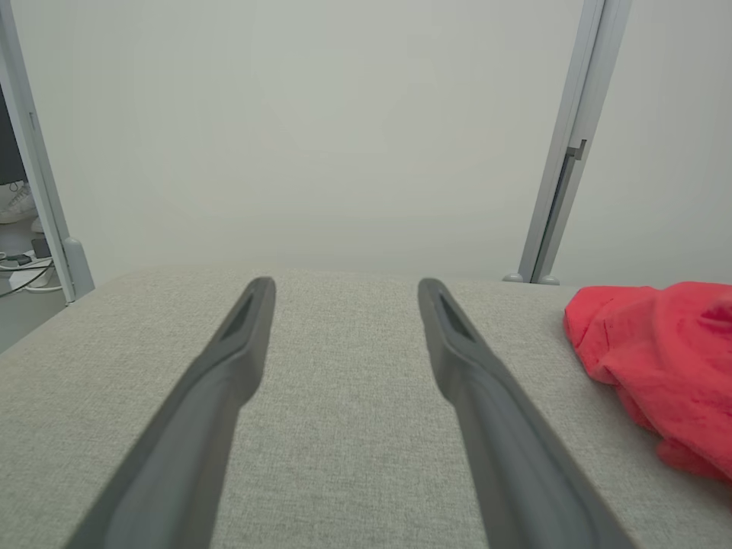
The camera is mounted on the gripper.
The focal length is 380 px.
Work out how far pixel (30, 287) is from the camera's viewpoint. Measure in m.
1.058 meters

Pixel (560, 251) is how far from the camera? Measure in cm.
72.3 centimeters

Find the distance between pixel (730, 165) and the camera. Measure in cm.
61.9 centimeters

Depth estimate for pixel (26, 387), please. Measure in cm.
27.2 centimeters

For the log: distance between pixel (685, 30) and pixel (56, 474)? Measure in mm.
892 millimeters

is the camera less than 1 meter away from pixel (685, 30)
yes

